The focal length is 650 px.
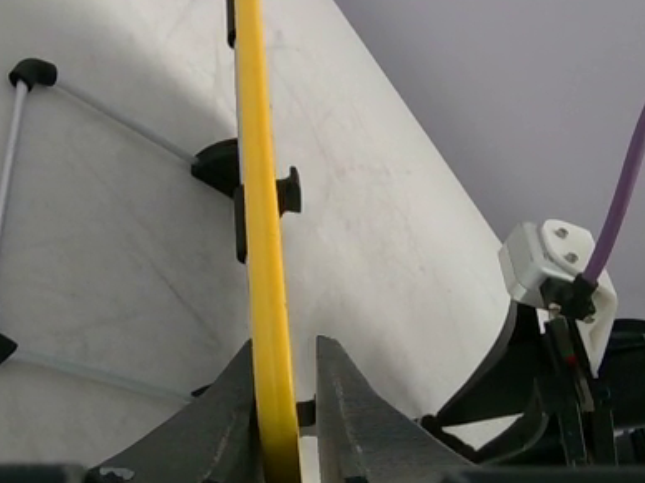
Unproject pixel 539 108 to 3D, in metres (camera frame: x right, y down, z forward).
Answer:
(0.251, -0.154, 0.773)

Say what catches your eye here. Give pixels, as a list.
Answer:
- wire stand (5, 193)

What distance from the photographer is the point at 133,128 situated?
14.05 inches

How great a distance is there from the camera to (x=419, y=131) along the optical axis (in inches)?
29.71

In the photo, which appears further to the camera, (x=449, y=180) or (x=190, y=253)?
(x=449, y=180)

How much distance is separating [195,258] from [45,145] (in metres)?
0.09

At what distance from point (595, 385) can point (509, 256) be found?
0.265 ft

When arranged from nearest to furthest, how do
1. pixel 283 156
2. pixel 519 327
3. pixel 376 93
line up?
pixel 519 327 → pixel 283 156 → pixel 376 93

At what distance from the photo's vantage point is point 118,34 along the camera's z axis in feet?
1.28

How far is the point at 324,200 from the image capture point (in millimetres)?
493

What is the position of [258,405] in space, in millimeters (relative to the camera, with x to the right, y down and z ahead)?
(-10, 26, 103)

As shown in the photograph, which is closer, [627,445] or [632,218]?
[627,445]

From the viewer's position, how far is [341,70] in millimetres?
654

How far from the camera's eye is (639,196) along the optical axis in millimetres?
784

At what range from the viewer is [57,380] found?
248 millimetres

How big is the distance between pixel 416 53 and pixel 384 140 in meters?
0.19

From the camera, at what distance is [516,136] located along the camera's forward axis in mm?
795

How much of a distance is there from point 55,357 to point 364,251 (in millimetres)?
289
